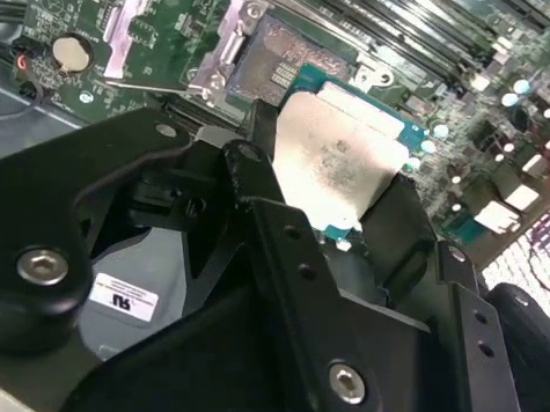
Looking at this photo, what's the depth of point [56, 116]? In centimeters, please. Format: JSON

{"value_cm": 28.3}

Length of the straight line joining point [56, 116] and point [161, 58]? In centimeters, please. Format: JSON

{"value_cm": 7.7}

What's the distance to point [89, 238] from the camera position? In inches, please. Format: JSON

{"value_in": 3.5}

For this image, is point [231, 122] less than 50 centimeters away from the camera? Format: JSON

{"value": true}

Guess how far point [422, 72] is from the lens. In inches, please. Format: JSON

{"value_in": 10.0}

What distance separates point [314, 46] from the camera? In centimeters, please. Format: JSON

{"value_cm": 24.7}

